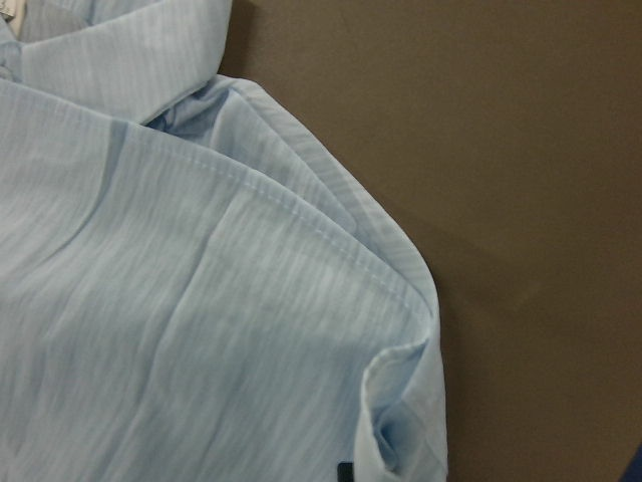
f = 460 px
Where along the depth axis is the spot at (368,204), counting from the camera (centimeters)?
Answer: 17.0
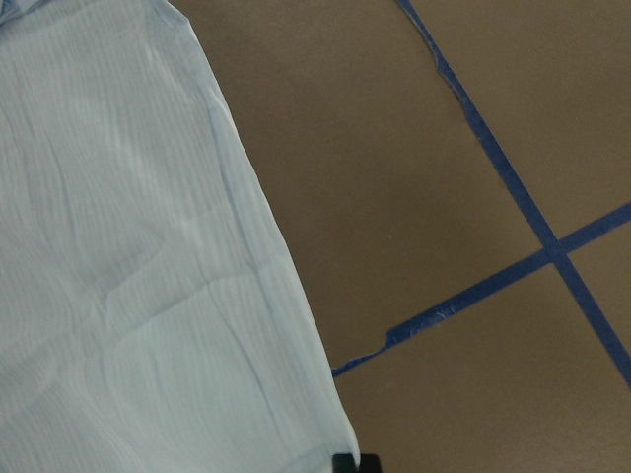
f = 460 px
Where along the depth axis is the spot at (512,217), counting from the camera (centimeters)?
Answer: 29.3
